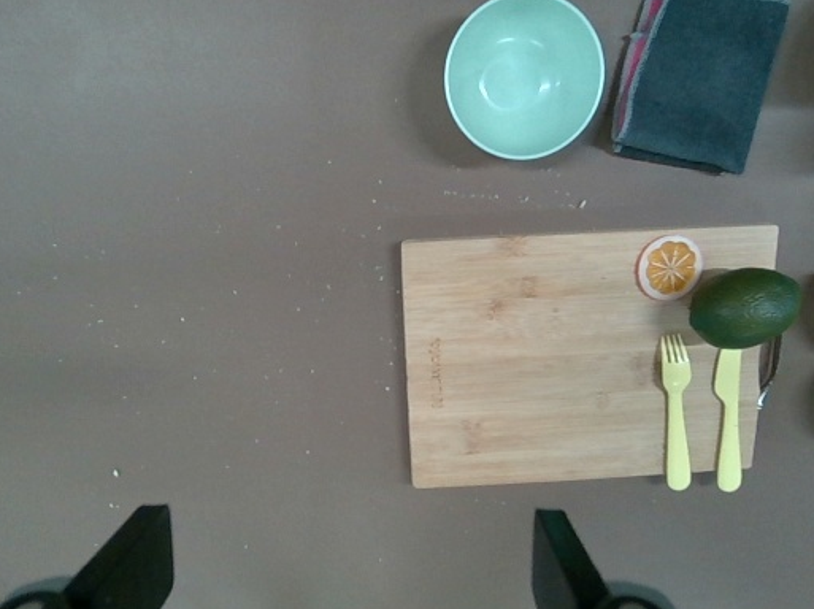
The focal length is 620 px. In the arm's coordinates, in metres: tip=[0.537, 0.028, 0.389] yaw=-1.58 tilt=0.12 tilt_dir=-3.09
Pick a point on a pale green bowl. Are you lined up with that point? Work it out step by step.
Pale green bowl: pixel (524, 67)
Going straight down, the gripper lands at: (378, 266)
Offset right in the image ≈ 0.120 m
Offset up in the image ≈ 0.164 m
Image right, in the arm's axes = (cos(yaw), sin(yaw)) = (cos(-1.58), sin(-1.58)) = (-0.009, -1.000)
Image up, in the arm's axes = (-sin(yaw), cos(yaw)) = (1.000, -0.009)
Move = offset right × image right + offset up × image up = 0.120 × (-0.009, -1.000) + 0.164 × (1.000, -0.009) = (0.163, -0.121) m
Goal = tip + move = (0.537, 0.028) + (0.163, -0.121) = (0.700, -0.093) m
Length of the move = √(0.163² + (-0.121)²) = 0.203 m
Lined up (within 0.02 m)? 0.203 ≥ 0.02, so no
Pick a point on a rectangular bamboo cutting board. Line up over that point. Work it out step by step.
Rectangular bamboo cutting board: pixel (533, 330)
Going straight down, the gripper lands at: (378, 266)
Offset right in the image ≈ 0.138 m
Offset up in the image ≈ -0.058 m
Image right, in the arm's axes = (cos(yaw), sin(yaw)) = (cos(-1.58), sin(-1.58)) = (-0.009, -1.000)
Image up, in the arm's axes = (-sin(yaw), cos(yaw)) = (1.000, -0.009)
Move = offset right × image right + offset up × image up = 0.138 × (-0.009, -1.000) + (-0.058) × (1.000, -0.009) = (-0.059, -0.137) m
Goal = tip + move = (0.537, 0.028) + (-0.059, -0.137) = (0.478, -0.109) m
Length of the move = √((-0.059)² + (-0.137)²) = 0.149 m
Lined up before the move (within 0.02 m)? 0.149 ≥ 0.02, so no
